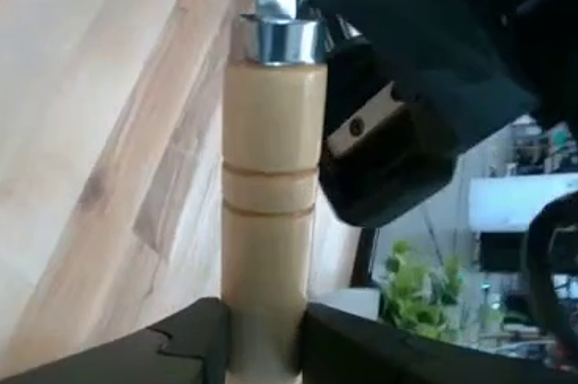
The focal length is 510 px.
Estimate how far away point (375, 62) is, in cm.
17.9
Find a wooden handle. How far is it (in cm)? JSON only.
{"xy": [274, 95], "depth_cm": 7.9}
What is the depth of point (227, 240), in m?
0.092
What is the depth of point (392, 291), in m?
0.459
